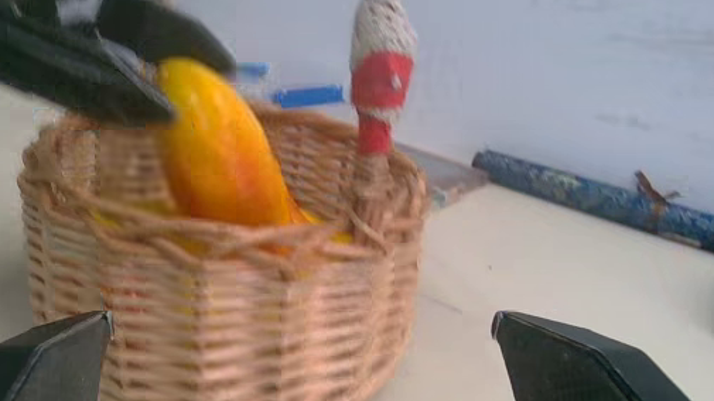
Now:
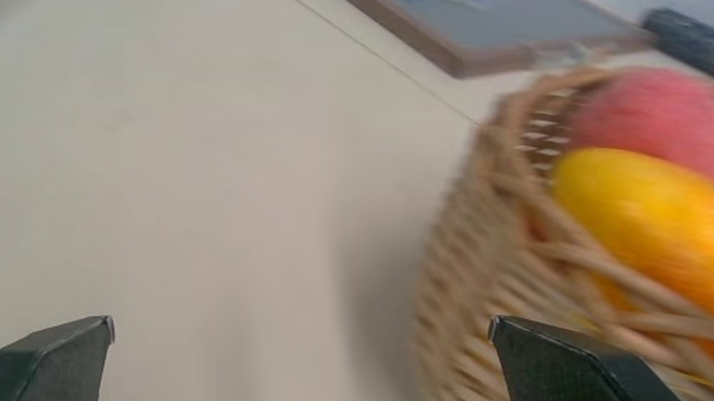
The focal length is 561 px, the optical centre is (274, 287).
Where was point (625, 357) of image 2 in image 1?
on the gripper
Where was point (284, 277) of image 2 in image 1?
out of view
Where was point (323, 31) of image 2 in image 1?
hidden
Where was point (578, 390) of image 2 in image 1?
on the gripper
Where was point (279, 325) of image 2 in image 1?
out of view
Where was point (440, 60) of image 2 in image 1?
hidden
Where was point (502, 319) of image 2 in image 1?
on the gripper
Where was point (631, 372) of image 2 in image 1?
on the gripper
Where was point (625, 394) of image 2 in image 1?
on the gripper
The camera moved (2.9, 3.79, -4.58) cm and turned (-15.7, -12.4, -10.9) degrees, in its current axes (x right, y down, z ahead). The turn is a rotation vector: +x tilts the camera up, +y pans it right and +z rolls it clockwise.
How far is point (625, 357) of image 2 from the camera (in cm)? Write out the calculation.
In image 1: it moves with the camera, so can't triangulate
Depth ≈ 7.4 cm
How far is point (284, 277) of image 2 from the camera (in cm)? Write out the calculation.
In image 1: out of view, so can't triangulate
Depth ≈ 26.9 cm
